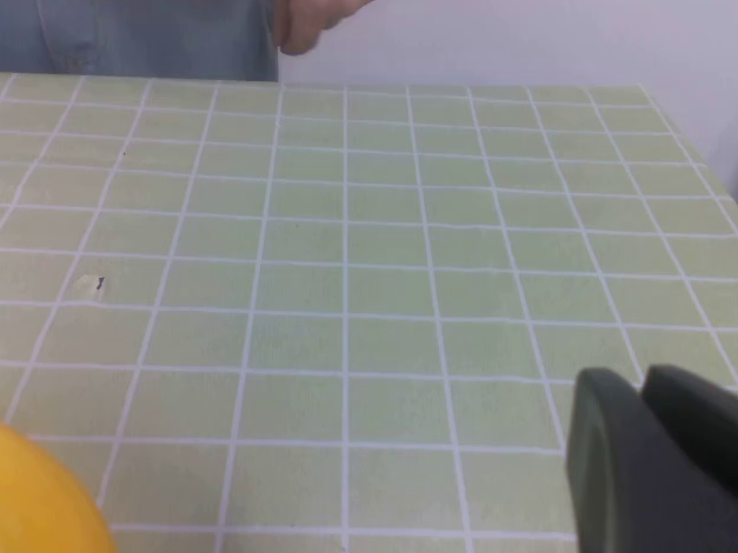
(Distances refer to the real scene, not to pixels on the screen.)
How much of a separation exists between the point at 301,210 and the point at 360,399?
0.572 feet

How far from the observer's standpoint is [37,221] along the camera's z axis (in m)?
0.449

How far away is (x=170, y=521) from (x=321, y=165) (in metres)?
0.308

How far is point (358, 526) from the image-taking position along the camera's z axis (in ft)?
0.980

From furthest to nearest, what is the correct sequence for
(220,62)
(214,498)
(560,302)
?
(220,62)
(560,302)
(214,498)

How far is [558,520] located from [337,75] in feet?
1.945

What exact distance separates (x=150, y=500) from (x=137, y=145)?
0.314 meters

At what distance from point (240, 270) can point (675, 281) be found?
10.69 inches

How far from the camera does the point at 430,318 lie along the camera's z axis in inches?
16.03

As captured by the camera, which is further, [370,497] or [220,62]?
[220,62]

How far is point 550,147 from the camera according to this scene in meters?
0.590

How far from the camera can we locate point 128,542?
11.18 inches

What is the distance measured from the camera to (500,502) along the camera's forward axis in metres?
0.314

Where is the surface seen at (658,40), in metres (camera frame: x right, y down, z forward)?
(0.321, -0.262, 0.807)

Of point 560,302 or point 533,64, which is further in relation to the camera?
point 533,64

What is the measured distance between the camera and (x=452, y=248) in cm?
46.4

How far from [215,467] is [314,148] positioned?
30.3cm

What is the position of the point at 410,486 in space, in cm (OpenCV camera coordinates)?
(1.8, 9.4, 31.6)

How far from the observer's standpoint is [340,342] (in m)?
0.384

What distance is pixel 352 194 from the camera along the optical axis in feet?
1.661

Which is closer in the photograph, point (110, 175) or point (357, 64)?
point (110, 175)

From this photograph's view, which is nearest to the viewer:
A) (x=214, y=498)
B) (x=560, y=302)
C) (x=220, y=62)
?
(x=214, y=498)

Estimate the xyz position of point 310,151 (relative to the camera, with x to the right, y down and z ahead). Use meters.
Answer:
(-0.045, -0.097, 0.553)
